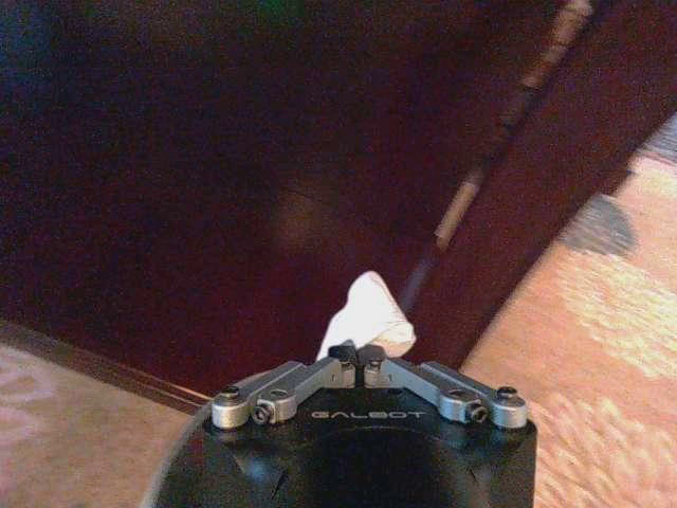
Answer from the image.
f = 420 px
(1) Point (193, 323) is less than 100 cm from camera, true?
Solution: yes
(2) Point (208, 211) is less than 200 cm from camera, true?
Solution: yes
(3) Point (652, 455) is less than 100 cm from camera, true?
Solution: yes
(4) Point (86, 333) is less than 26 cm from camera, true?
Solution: no
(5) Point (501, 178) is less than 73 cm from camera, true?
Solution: yes
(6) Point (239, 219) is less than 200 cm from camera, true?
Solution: yes
